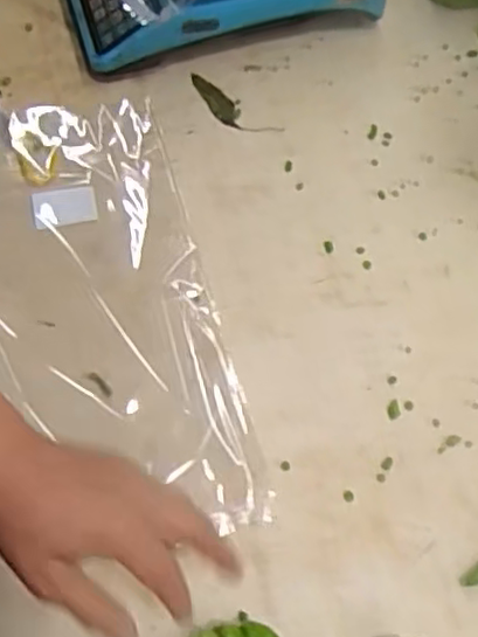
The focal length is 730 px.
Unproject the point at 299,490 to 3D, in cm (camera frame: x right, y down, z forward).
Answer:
(4.9, 13.7, 61.8)

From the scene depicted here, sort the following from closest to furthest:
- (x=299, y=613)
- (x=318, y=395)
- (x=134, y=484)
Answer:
(x=134, y=484), (x=299, y=613), (x=318, y=395)

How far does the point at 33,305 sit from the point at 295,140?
1.035ft

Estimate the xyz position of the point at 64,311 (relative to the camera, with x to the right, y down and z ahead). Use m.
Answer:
(-0.157, -0.007, 0.657)

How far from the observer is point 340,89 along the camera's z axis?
793mm

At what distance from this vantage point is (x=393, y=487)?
0.623 meters

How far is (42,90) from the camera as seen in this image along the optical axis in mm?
766

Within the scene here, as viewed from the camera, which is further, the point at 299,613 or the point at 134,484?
the point at 299,613

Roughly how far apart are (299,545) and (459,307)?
0.863ft

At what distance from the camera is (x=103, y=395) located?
634 millimetres

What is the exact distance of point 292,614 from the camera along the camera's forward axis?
582 millimetres

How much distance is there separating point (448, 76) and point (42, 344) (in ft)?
1.736

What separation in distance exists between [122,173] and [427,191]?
31.1cm

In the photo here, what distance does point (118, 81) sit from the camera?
30.19 inches

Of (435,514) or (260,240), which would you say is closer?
(435,514)

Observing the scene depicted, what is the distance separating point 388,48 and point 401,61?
0.076ft

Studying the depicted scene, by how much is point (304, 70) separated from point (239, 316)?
0.310 meters

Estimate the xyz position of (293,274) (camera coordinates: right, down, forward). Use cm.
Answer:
(5.2, -4.3, 69.8)

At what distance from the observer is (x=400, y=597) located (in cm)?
59.0

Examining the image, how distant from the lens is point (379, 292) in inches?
27.45

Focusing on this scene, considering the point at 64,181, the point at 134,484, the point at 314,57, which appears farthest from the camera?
the point at 314,57

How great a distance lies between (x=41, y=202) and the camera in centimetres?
70.0

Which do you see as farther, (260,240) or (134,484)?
(260,240)
